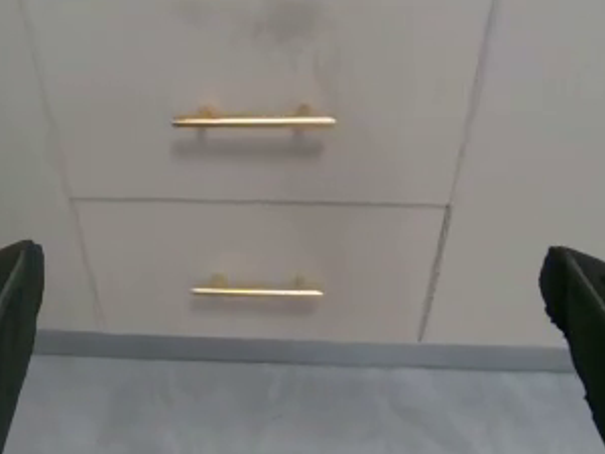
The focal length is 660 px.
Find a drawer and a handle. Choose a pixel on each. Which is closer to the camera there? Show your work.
Drawer: pixel (357, 251), depth ≈ 78.9 cm
Handle: pixel (204, 120), depth ≈ 65.5 cm
Depths: 65.5 < 78.9
Closer to the camera: handle
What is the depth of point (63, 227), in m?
0.78
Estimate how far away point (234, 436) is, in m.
0.82
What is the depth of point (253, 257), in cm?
79.7
